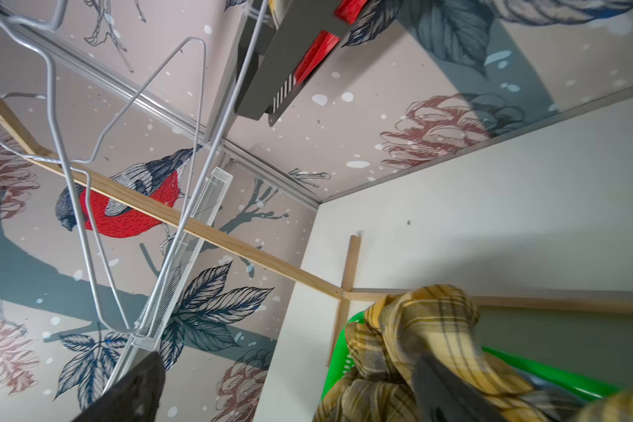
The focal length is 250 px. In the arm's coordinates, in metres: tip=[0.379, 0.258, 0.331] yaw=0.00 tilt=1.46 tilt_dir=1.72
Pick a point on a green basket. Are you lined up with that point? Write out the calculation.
Green basket: pixel (584, 387)
Spot straight below the gripper: below the image
Error right in the image ≈ 0.044 m
Error up in the image ≈ 0.032 m
Image right, in the arm's axes = (cos(yaw), sin(yaw)) = (cos(0.00), sin(0.00)) = (1.000, 0.000)
Image up, in the arm's axes = (-sin(yaw), cos(yaw)) = (0.000, 1.000)
Move = error right · image right + error up · image up = 0.044 · (1.000, 0.000) + 0.032 · (0.000, 1.000) = (0.044, 0.032) m
Goal = tip + move = (0.379, 0.258) + (0.044, 0.032) = (0.423, 0.290) m
Length of the move = √(0.044² + 0.032²) = 0.054 m
Lined up (within 0.02 m)? 0.054 ≥ 0.02, so no
